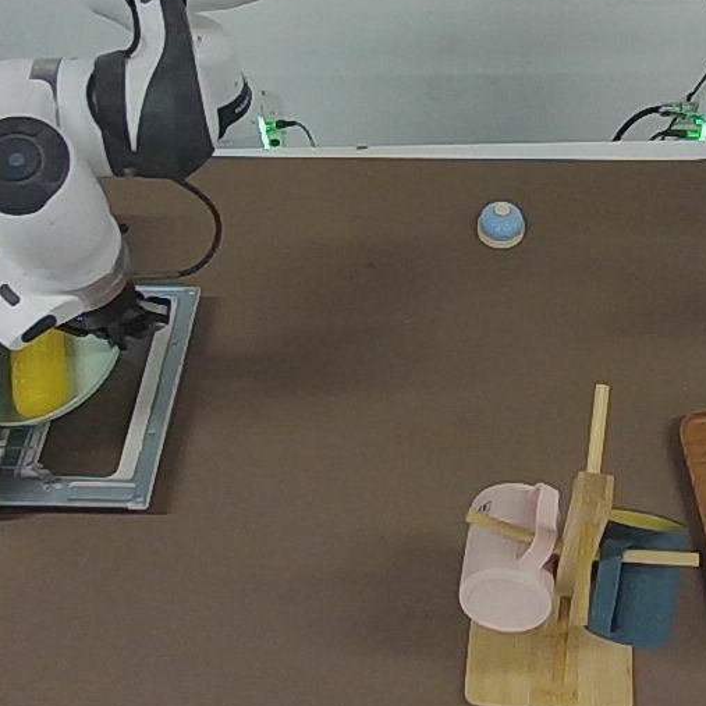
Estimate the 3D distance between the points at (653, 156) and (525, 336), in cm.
37.7
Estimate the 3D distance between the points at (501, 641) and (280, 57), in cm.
140.3
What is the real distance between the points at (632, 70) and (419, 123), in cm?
49.7
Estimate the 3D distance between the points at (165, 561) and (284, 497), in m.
0.136
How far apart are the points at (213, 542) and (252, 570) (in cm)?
5.4
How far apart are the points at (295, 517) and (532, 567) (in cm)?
34.1
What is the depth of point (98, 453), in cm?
95.7
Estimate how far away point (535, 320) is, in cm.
108.0
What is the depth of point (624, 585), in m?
0.673
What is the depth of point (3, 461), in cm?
90.8
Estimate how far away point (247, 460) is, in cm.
96.3
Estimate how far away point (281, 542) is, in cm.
90.5
